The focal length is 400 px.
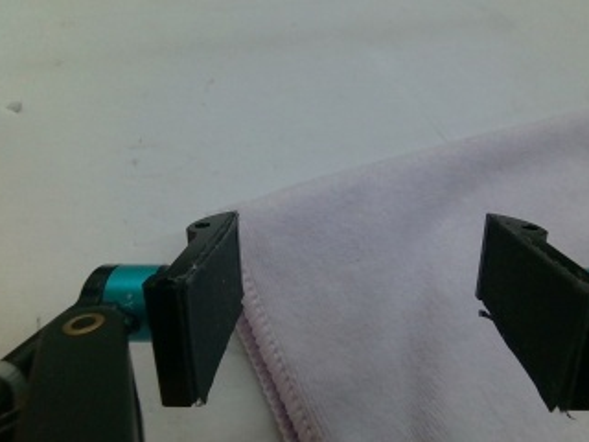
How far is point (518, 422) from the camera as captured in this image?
0.423ft

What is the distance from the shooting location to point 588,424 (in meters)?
0.126

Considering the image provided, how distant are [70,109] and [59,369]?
15.6 centimetres

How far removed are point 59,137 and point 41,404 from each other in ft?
0.487

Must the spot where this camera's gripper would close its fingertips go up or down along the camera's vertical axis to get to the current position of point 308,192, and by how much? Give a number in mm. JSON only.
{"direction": "up", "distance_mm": 19}

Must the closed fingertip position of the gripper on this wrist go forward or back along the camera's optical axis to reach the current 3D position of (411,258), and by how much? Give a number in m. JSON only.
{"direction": "forward", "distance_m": 0.044}

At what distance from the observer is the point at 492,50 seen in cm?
26.5

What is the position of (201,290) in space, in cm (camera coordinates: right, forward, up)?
(-1.7, 7.6, -1.3)

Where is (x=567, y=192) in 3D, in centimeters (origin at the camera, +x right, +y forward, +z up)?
(13.8, 19.1, 1.4)

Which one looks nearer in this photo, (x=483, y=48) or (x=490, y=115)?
(x=490, y=115)

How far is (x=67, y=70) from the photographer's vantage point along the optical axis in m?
0.195

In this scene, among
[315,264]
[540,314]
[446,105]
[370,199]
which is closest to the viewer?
[540,314]

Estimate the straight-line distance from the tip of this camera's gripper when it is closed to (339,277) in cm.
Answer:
2.8

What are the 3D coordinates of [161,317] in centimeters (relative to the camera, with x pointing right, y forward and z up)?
(-2.3, 7.1, -1.7)

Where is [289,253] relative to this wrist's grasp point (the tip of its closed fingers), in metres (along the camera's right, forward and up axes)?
(-0.019, 0.028, -0.004)

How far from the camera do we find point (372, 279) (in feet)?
0.465

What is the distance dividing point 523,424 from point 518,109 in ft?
0.586

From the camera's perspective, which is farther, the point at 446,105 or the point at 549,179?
the point at 446,105

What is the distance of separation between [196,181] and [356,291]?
0.081 meters

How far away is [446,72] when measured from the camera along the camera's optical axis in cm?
24.1

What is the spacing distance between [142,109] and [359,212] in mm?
110

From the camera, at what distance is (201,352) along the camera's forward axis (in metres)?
0.074

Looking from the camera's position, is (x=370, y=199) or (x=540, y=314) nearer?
(x=540, y=314)

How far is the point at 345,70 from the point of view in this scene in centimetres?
22.7

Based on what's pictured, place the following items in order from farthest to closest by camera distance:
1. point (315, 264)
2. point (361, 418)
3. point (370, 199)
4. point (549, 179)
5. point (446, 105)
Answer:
point (446, 105)
point (549, 179)
point (370, 199)
point (315, 264)
point (361, 418)

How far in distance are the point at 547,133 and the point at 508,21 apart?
142 millimetres

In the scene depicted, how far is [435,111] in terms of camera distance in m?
0.217
